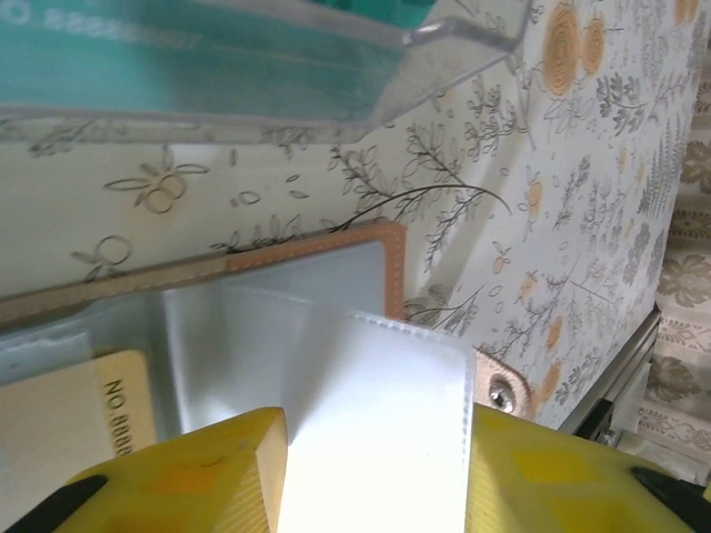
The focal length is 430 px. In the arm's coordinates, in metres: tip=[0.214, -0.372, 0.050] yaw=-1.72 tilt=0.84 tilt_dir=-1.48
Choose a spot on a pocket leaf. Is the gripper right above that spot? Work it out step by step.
Pocket leaf: pixel (378, 368)
Going straight down, the gripper lands at: (367, 425)
Gap right in the picture ≈ -0.004 m
Gap up in the picture ≈ 0.018 m
Picture right, in the arm's axes = (cos(yaw), sin(yaw)) = (cos(-1.72), sin(-1.72)) = (-0.149, -0.989)
Picture up, in the arm's axes = (-sin(yaw), cos(yaw)) = (0.989, -0.149)
Move = gap right × picture right + gap up × picture up = -0.004 × (-0.149, -0.989) + 0.018 × (0.989, -0.149) = (0.018, 0.001) m
Target = tip + move = (0.214, -0.372) + (0.018, 0.001) = (0.232, -0.371) m
Length of the move = √(0.018² + 0.001²) = 0.018 m
Lined up (within 0.02 m)? 0.018 < 0.02, so yes
